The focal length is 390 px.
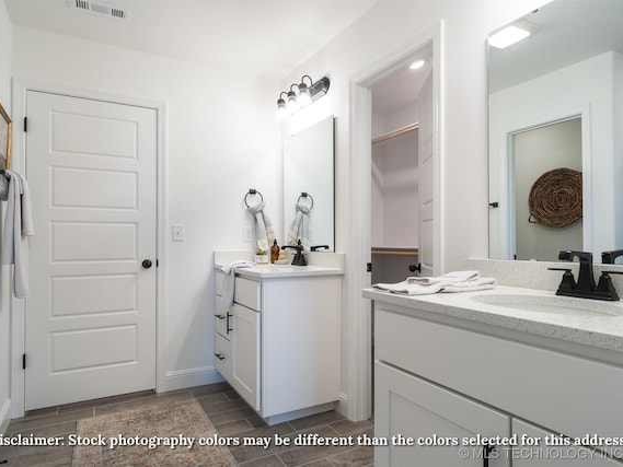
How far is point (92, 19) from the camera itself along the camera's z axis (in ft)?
7.81

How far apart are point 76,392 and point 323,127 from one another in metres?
2.42

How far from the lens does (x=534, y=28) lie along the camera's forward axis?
1459mm

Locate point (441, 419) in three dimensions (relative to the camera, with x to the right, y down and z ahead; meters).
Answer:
(0.37, 0.53, 1.12)

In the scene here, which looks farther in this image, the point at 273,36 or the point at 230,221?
the point at 230,221

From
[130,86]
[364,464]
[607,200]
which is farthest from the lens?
[130,86]

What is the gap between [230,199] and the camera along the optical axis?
3070 millimetres

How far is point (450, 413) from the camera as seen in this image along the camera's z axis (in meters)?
1.08

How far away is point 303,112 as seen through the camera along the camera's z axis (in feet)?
9.66

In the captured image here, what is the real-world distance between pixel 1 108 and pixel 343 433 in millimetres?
2514

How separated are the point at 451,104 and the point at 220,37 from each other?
1657mm

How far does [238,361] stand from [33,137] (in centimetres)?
194

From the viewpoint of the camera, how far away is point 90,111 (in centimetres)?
265

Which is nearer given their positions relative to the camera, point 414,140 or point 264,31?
point 264,31

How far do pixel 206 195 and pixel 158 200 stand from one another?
352 mm

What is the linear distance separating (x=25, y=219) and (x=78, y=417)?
125cm

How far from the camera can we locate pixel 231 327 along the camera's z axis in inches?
102

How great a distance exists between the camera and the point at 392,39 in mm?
2105

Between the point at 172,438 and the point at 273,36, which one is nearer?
the point at 172,438

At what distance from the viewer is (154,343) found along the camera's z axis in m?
2.80

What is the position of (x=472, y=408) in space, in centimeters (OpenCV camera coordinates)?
(42, 46, 102)

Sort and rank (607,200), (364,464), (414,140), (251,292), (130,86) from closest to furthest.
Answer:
(607,200)
(364,464)
(251,292)
(130,86)
(414,140)

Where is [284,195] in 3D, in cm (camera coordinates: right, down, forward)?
(-23, -32, 321)
